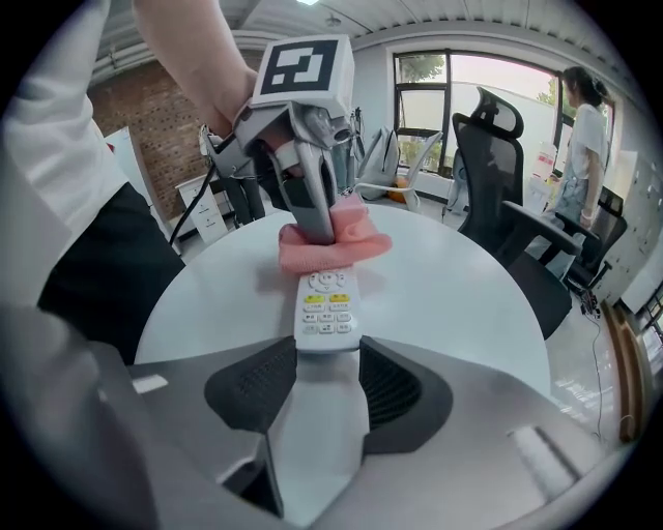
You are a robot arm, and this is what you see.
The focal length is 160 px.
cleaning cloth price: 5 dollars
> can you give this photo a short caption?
two grippers working at a round table
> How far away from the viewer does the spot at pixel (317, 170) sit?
about 4.9 in
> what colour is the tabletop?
the tabletop is white.
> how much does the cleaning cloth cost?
the cleaning cloth costs 5 dollars.
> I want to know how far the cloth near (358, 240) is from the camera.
about 5.8 in
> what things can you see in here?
there's a remote, a cloth, a round table, some office chairs, two grippers, a few people and a big window.
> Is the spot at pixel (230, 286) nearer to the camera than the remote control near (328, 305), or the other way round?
the remote control near (328, 305)
